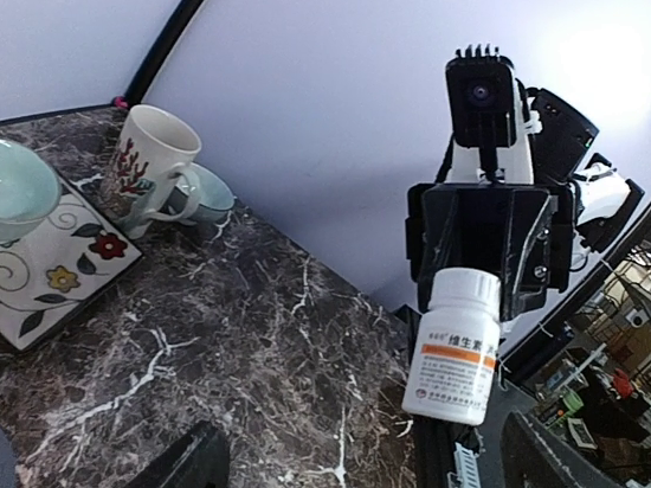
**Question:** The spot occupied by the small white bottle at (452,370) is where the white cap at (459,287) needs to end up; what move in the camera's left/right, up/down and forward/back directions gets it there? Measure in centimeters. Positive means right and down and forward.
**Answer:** [-0.5, +2.8, -1.3]

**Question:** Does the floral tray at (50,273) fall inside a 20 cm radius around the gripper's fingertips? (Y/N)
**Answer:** N

